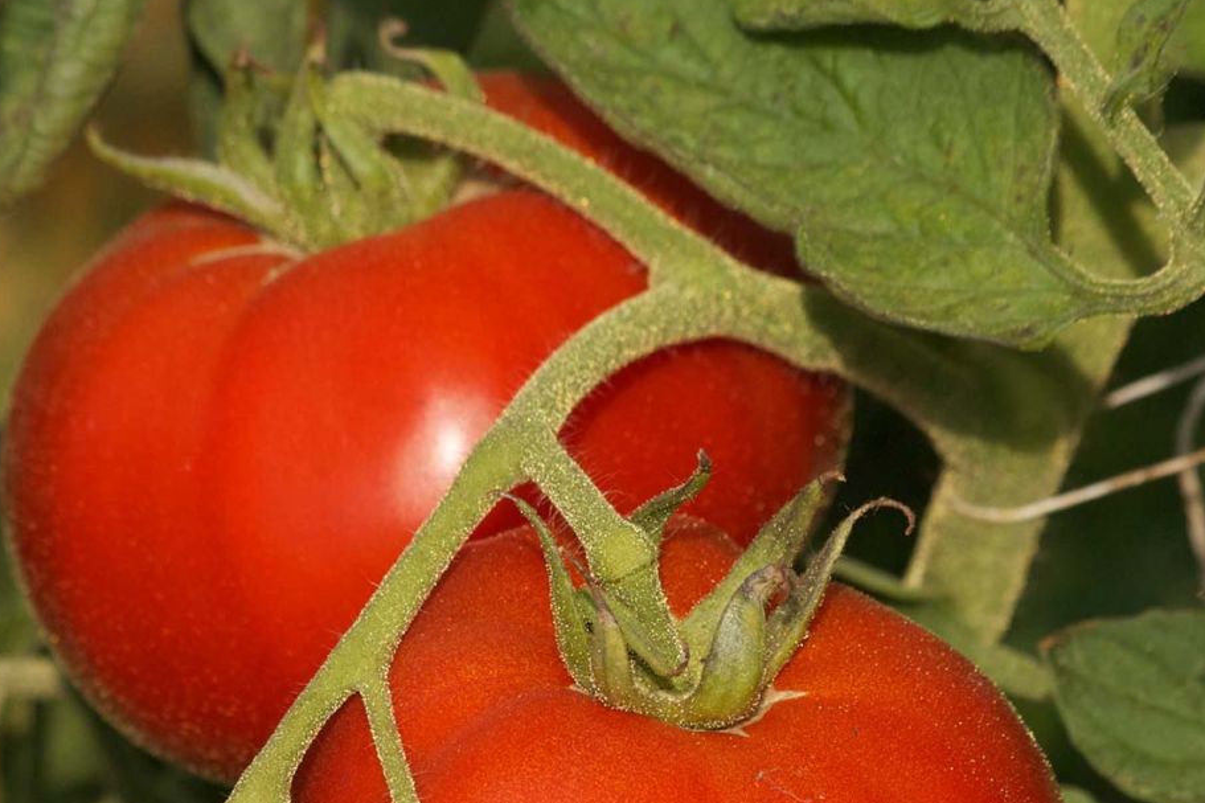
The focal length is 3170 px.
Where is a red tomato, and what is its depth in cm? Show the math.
Location: (330, 441)
Endpoints: (11, 535), (830, 380)
Apparent size = √((830 − 11)² + (535 − 380)²) = 834 px
Physical size ≈ 8.6 cm
Distance from the camera = focal length × physical size / apparent size = 3170 × 8.6 / 834 = 32.7 cm
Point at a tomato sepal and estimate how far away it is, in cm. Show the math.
Location: (710, 627)
Endpoints: (562, 660), (912, 529)
Apparent size = √((912 − 562)² + (660 − 529)²) = 374 px
Physical size ≈ 3.3 cm
Distance from the camera = focal length × physical size / apparent size = 3170 × 3.3 / 374 = 28.0 cm
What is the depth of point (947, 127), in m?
0.310
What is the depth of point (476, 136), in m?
0.333
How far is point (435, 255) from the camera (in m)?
0.325
